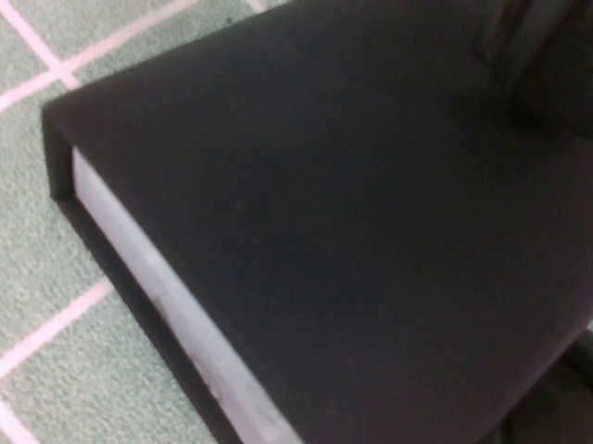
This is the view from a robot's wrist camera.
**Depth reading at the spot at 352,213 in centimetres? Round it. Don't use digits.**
Eight centimetres.

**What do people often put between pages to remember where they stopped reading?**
A bookmark

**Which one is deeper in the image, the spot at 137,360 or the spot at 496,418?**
The spot at 137,360.

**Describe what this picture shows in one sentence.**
A close-up of a black object that looks like a thick hardcover book or a box with a pale inner edge, on a green surface with pale pink lines, with dark gripper parts at the right edge.

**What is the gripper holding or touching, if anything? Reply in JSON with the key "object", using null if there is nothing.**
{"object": "black book-like object"}

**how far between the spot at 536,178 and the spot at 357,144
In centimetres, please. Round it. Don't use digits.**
Three centimetres.

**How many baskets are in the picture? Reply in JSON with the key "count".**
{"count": 0}

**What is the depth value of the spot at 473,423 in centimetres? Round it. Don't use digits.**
Seven centimetres.

